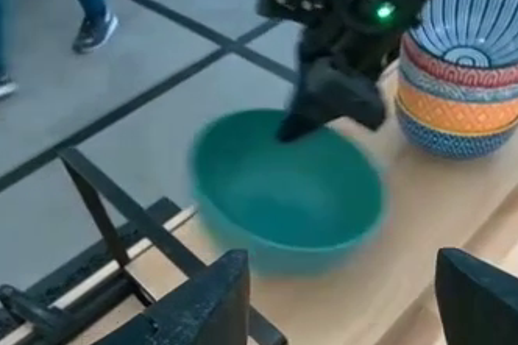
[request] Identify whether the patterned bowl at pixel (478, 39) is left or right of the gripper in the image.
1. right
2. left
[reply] 1
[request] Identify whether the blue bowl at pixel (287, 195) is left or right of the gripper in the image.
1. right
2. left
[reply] 2
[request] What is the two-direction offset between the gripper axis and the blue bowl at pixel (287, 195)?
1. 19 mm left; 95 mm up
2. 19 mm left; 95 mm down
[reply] 2
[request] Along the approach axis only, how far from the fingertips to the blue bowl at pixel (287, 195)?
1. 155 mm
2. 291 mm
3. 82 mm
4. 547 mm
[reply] 2
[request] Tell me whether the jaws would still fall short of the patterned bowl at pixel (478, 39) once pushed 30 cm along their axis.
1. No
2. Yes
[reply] 2
